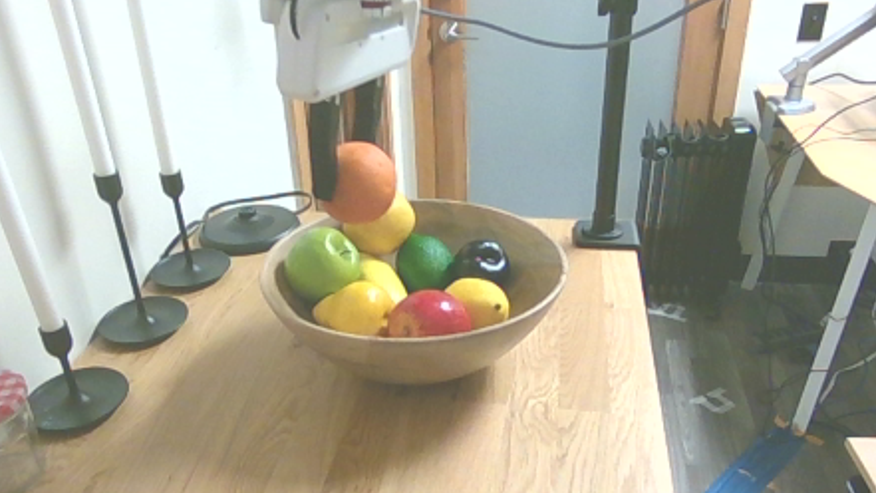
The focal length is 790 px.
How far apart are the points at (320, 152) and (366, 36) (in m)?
0.10
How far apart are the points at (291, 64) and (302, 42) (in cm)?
1.9
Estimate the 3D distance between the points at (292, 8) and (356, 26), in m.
0.08
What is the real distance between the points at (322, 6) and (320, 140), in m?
0.12
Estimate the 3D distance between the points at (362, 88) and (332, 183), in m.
0.10
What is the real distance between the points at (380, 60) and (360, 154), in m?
0.09
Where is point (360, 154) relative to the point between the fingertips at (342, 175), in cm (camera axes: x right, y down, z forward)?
1.6, -2.3, 1.6
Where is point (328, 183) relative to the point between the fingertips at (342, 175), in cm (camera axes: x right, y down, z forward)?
-1.1, 1.2, -3.4
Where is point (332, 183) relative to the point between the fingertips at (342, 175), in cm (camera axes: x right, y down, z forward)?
-0.7, 1.2, -3.6
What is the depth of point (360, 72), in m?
0.66
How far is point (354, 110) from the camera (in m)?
0.73
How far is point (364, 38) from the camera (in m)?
0.65
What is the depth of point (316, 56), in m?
0.59
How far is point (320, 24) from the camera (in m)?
0.58
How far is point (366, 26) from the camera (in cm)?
65.7
